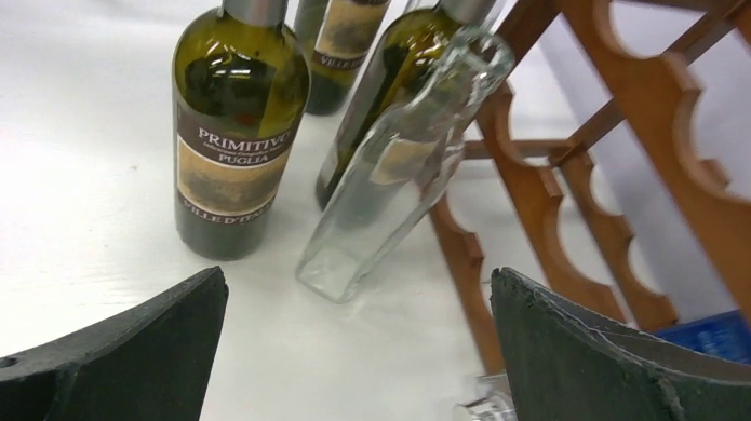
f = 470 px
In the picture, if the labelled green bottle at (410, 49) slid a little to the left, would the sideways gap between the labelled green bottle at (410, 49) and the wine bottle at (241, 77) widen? No.
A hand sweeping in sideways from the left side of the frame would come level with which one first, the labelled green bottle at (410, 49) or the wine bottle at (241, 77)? The wine bottle.
